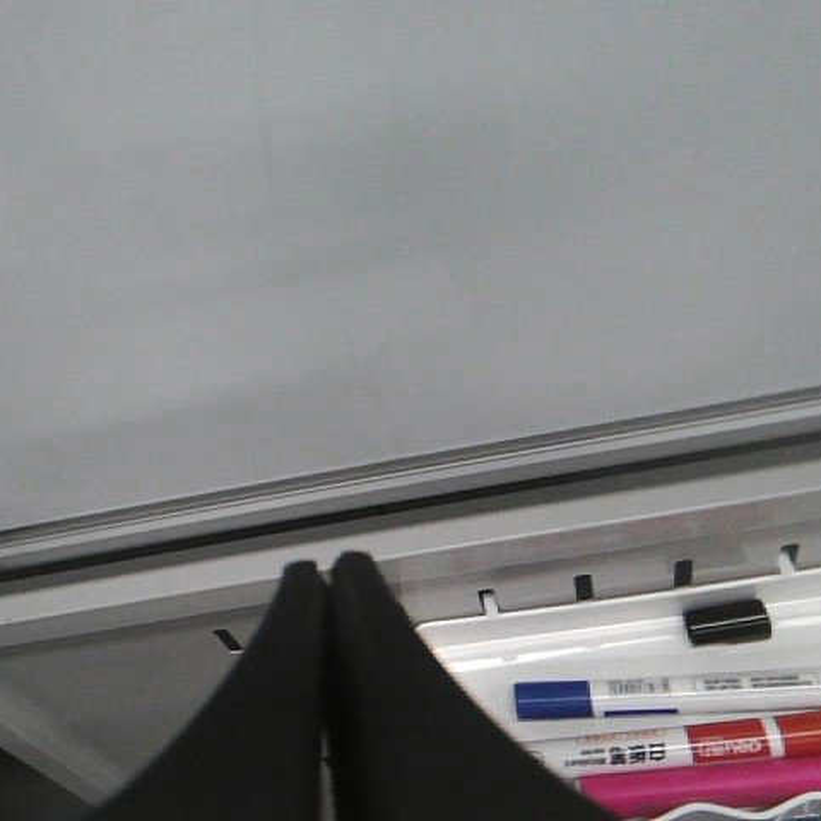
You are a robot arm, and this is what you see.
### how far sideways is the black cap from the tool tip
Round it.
7 inches right

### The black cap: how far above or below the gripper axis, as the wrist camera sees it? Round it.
6 inches down

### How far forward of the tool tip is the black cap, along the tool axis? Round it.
8 inches

